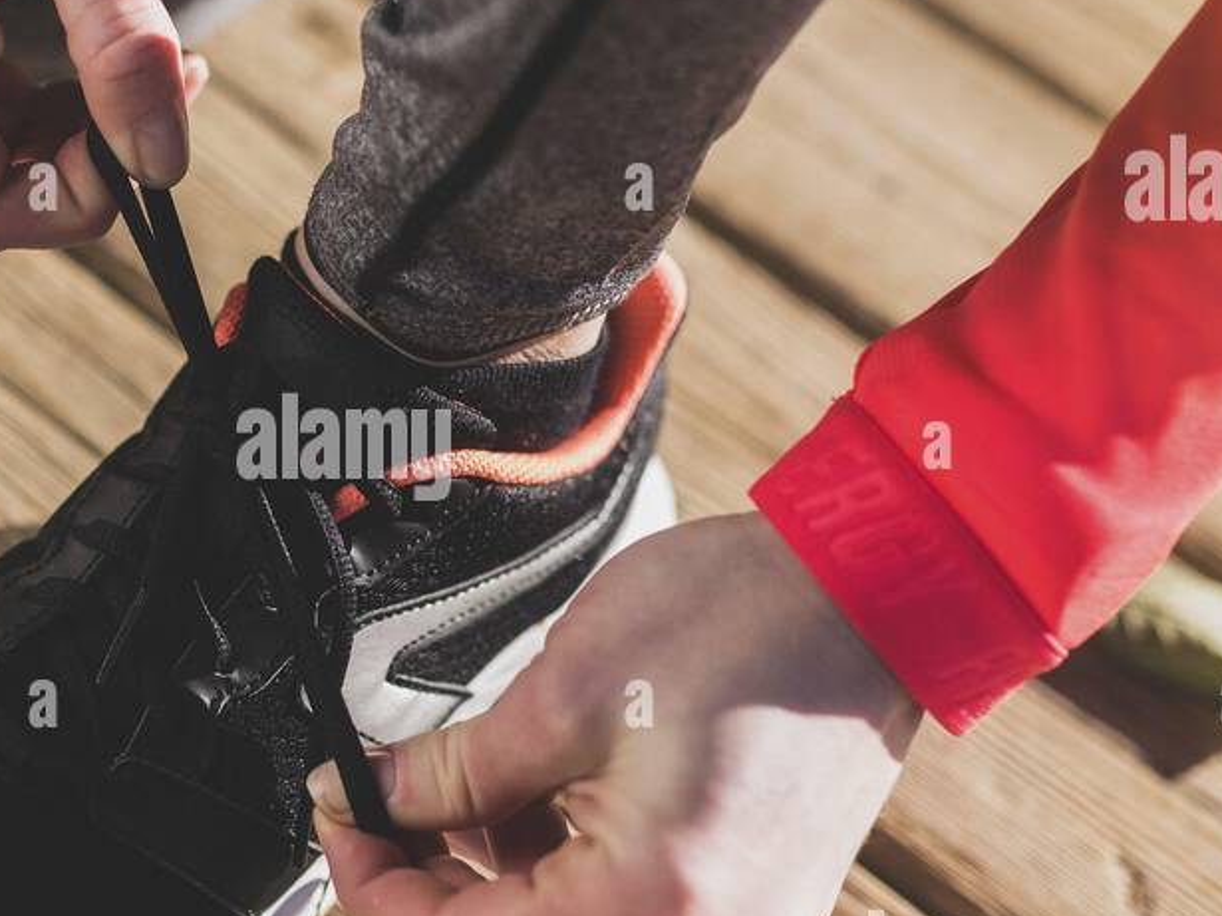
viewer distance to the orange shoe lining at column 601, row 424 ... 19.2 inches.
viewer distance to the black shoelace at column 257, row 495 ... 17.7 inches.
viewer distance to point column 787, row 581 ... 15.3 inches.
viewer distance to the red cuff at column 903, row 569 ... 15.2 inches.
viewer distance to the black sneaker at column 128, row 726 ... 18.1 inches.
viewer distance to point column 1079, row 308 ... 15.4 inches.
